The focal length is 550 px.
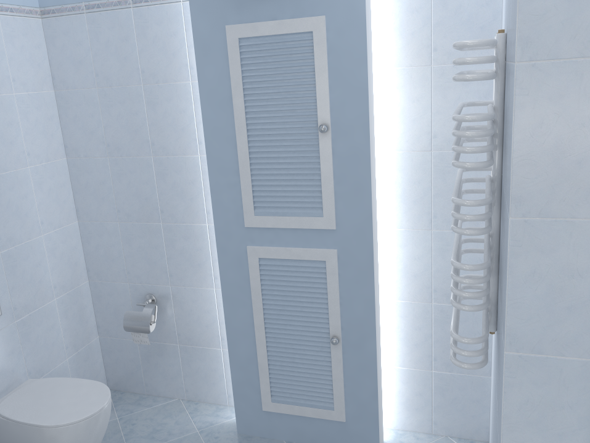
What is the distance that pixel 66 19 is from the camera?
2.57 metres

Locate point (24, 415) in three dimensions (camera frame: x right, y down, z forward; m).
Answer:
(-1.12, 0.80, 2.27)

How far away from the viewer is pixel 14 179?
248 centimetres

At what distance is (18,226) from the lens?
8.24 ft

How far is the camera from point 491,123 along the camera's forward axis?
1.51m

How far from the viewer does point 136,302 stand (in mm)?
2900

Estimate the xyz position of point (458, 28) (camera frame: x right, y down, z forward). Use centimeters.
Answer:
(62, -72, 205)

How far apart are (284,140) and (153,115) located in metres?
0.75

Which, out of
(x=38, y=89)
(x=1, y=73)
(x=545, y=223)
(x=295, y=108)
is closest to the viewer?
(x=545, y=223)

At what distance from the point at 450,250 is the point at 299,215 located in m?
0.65

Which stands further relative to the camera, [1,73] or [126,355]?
[126,355]

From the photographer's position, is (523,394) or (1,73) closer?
(523,394)

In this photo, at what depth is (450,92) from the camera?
2125 millimetres

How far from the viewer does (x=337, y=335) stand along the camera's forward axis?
2.34 meters

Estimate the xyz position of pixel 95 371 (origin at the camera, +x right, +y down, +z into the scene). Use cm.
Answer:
(-110, 83, 303)

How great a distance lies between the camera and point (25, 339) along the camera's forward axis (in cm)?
256

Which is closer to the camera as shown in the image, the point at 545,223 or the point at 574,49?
the point at 574,49

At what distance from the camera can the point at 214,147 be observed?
7.51ft

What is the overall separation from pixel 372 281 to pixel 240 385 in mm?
861

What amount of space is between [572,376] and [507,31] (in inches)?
36.1

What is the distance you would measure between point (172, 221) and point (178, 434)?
1046 mm

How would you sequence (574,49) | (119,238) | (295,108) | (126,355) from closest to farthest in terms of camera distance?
(574,49), (295,108), (119,238), (126,355)

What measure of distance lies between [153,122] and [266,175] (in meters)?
0.69
